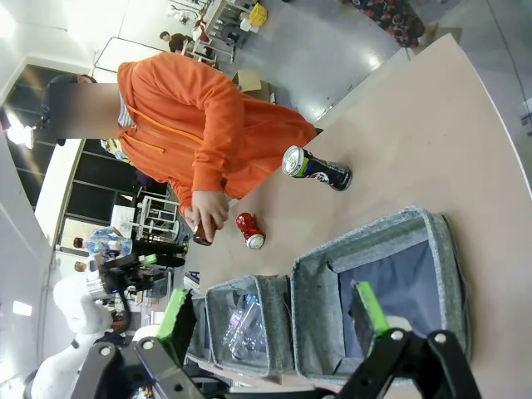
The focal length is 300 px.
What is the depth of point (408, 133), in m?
0.46
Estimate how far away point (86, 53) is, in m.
4.49
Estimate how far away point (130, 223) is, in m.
5.40
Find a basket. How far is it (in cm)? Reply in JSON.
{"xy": [449, 283], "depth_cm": 29.3}
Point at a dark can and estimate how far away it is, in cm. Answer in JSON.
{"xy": [316, 169], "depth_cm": 53.9}
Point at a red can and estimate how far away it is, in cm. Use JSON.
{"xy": [248, 230], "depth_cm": 84.5}
